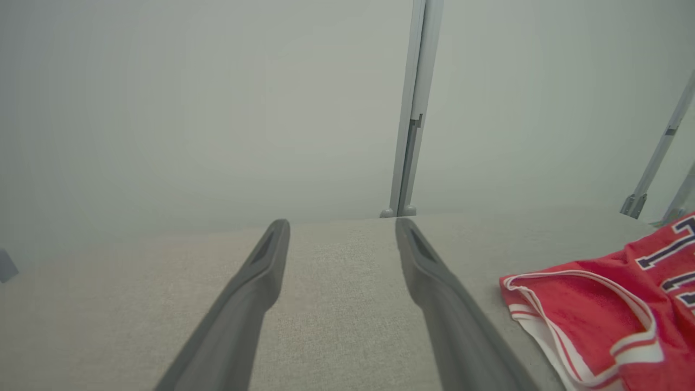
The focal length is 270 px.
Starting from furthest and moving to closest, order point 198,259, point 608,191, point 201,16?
1. point 608,191
2. point 201,16
3. point 198,259

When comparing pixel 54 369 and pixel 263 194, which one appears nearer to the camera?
pixel 54 369

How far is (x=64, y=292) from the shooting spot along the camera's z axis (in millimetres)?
279

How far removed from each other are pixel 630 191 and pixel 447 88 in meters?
0.857

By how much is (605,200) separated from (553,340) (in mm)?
988

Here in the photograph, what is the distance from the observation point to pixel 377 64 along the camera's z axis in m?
0.554

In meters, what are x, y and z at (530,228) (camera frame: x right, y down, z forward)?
(0.296, 0.063, 0.419)

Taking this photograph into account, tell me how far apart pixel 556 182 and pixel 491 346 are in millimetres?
994

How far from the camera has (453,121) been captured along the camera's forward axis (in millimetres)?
668

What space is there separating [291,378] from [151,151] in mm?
523

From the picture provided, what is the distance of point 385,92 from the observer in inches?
22.84

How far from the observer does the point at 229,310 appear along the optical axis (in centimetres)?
6.4

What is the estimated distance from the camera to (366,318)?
0.817ft

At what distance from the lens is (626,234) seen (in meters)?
0.418

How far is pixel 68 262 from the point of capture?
330mm

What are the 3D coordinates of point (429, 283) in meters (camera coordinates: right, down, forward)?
(0.025, 0.028, 0.079)

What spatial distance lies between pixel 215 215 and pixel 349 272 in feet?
1.408

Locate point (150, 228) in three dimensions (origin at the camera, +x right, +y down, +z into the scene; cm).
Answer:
(-43.3, 8.6, 58.6)

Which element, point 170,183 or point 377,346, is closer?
point 377,346

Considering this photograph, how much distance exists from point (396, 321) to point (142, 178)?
56.7cm

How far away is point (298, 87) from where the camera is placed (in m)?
0.549

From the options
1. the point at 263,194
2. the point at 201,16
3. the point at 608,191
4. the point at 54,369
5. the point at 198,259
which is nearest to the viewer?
the point at 54,369
